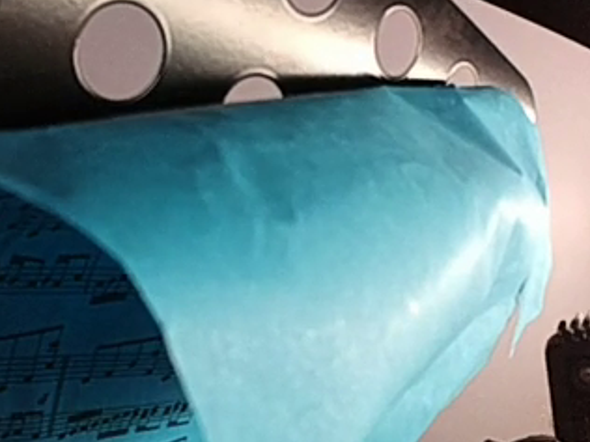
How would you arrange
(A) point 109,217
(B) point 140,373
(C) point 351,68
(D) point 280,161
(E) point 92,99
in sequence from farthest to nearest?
(C) point 351,68, (B) point 140,373, (E) point 92,99, (D) point 280,161, (A) point 109,217

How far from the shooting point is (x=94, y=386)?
0.480 ft

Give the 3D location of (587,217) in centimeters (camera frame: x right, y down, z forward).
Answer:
(36.2, -0.1, 72.2)

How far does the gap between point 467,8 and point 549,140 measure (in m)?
0.192

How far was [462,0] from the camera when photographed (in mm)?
714

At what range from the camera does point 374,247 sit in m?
0.101

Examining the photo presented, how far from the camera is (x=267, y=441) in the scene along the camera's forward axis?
0.258 ft

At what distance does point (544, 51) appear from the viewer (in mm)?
714

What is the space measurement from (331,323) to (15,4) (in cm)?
8.7

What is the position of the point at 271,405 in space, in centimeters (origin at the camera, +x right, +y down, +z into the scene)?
(-0.3, 2.4, 8.0)

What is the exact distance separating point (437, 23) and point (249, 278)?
0.147 m

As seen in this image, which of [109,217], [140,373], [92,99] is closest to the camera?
[109,217]

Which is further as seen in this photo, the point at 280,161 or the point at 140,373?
the point at 140,373

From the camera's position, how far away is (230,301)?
7.8 centimetres

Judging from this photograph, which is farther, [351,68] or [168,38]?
[351,68]

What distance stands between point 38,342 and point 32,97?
0.173 ft

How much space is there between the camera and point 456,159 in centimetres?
14.7

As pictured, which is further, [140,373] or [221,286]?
[140,373]

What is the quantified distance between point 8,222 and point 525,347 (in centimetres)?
72.0

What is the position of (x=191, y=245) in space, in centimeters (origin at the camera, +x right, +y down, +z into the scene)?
(-1.3, 0.3, 7.8)

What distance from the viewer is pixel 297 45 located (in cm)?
16.3

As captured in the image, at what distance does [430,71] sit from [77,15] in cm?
12.1

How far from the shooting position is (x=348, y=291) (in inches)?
3.67
